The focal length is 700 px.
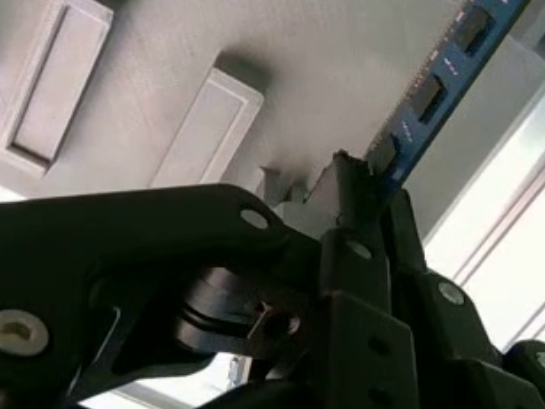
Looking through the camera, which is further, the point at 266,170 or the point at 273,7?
the point at 266,170

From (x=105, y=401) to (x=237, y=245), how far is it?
19.9 cm

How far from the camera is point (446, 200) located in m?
0.23

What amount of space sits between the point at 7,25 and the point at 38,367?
0.538ft

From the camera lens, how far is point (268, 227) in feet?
0.39

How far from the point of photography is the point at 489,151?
0.738 feet

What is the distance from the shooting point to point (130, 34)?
0.21m

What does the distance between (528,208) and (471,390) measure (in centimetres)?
15.6

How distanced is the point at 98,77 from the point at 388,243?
117 mm

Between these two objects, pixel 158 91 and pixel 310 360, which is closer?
pixel 310 360

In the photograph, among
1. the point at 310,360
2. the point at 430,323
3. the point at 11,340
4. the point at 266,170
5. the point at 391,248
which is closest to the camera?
the point at 11,340

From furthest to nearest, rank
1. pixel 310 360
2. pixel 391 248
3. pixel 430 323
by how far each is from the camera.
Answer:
pixel 391 248, pixel 430 323, pixel 310 360

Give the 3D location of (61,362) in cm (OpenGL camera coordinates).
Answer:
(-2.2, -1.7, -7.5)

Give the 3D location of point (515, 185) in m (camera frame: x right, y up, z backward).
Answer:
(0.083, 0.007, -0.235)

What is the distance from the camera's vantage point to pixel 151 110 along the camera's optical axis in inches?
8.70

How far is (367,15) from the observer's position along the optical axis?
0.21m

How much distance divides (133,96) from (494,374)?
0.15 meters

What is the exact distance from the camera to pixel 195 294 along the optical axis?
0.363 feet

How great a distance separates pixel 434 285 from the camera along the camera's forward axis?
0.417ft

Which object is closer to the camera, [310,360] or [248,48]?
[310,360]

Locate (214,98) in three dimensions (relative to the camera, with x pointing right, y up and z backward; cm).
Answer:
(-1.7, 3.1, -20.9)

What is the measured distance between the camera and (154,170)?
229 millimetres

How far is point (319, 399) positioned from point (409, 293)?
4.7 cm
